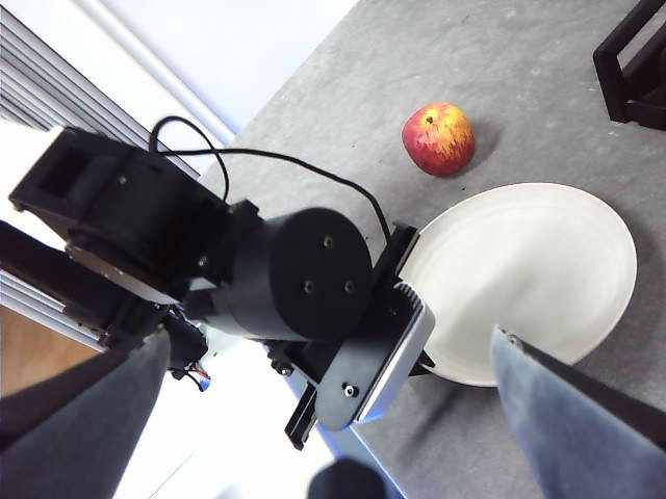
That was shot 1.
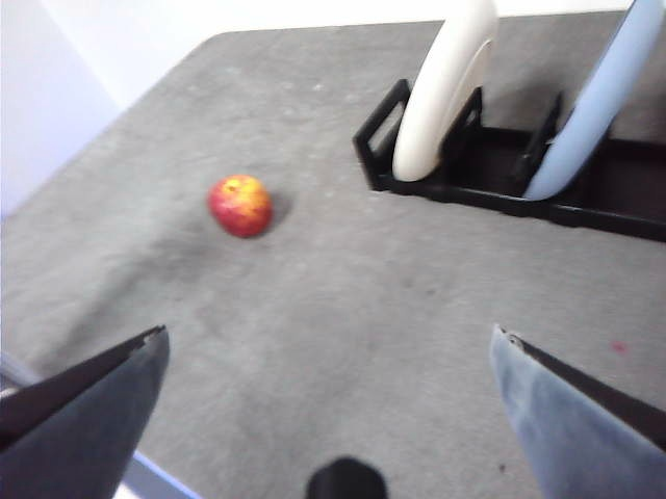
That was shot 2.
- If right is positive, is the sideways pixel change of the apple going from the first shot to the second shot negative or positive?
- Negative
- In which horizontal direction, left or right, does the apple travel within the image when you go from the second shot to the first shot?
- Right
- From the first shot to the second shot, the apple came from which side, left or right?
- Right
